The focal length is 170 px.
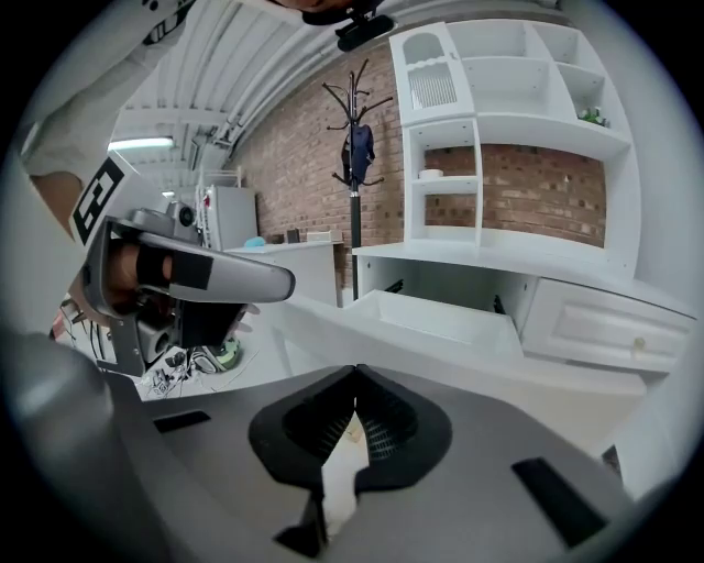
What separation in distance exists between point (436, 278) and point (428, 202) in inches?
17.40

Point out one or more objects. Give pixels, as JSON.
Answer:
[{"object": "closed drawer", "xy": [605, 324]}]

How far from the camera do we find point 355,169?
28.01 inches

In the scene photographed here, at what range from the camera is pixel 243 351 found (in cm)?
109.1

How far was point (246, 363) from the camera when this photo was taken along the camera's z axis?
3.230 feet

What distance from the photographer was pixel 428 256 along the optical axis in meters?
0.333

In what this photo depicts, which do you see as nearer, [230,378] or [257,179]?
[230,378]

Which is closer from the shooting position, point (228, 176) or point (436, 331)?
point (436, 331)

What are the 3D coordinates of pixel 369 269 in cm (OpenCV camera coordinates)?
(3.7, -3.5, 47.0)

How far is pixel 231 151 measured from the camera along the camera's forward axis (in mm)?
2159

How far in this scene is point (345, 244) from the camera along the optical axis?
129.8 cm

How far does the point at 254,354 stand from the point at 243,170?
278.7cm

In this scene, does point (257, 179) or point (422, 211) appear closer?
point (422, 211)

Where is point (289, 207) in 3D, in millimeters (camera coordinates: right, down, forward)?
(-698, -791, 1607)

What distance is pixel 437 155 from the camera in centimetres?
75.0

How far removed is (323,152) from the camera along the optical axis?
1185 mm

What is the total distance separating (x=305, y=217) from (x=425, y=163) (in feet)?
3.711

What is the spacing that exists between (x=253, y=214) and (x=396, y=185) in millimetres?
1931
